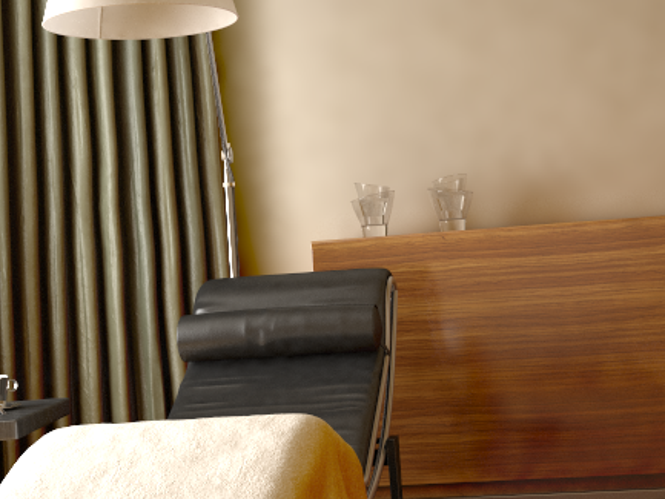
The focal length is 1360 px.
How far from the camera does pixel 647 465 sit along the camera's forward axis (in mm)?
4302

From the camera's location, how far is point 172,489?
2.58 m

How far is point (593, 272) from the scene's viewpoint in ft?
14.2

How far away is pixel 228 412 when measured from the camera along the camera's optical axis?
3.66 metres

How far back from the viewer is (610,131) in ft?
15.6

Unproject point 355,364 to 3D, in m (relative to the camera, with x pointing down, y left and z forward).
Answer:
(0.31, -0.06, 3.75)

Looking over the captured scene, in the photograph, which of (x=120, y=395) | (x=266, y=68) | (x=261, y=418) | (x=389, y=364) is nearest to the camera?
(x=261, y=418)

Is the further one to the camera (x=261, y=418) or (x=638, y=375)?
(x=638, y=375)

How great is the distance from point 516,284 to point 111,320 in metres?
1.36

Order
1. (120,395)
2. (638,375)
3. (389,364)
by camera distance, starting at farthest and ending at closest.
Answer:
(120,395), (638,375), (389,364)

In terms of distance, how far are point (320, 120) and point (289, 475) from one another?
253 cm

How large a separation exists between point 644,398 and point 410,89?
1.40 metres

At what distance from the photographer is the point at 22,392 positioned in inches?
176

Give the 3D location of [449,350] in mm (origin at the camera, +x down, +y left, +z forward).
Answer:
(328, -381, 4425)

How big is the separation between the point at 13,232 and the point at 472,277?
1.51m

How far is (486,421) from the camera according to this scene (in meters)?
4.40

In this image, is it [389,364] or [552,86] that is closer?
[389,364]

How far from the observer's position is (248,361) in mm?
3847

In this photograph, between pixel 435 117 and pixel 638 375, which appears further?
pixel 435 117

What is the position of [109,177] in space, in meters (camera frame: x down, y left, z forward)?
(-0.25, 0.75, 4.60)

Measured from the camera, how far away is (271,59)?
4996 mm

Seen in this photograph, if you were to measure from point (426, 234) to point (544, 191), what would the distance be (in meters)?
0.60

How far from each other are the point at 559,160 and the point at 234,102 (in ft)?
4.00
